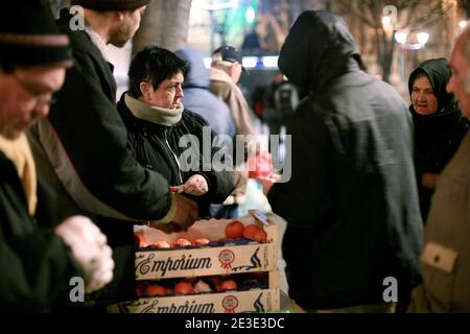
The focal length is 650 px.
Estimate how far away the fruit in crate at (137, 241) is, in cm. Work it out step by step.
Edge pixels: (136, 235), (137, 248)
Physical span ≈ 7.8 cm
Span in pixels = √((137 − 136)² + (248 − 235)²) = 13 px
Distance = focal length × physical span ÷ span in pixels = 650 × 7.8 ÷ 13 = 390.0 cm
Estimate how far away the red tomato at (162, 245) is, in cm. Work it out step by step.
Edge pixels: (153, 244), (170, 244)
Physical span ≈ 10.1 cm
Span in pixels = 170 − 153 = 17 px
Distance = focal length × physical span ÷ span in pixels = 650 × 10.1 ÷ 17 = 386.2 cm
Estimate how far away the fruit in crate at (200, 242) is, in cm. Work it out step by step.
Edge pixels: (192, 243), (209, 240)
Physical span ≈ 10.1 cm
Span in pixels = √((209 − 192)² + (243 − 240)²) = 17 px
Distance = focal length × physical span ÷ span in pixels = 650 × 10.1 ÷ 17 = 386.2 cm
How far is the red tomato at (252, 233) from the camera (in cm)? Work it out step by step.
Edge pixels: (243, 231), (259, 231)
Physical span ≈ 9.8 cm
Span in pixels = 259 − 243 = 16 px
Distance = focal length × physical span ÷ span in pixels = 650 × 9.8 ÷ 16 = 398.1 cm
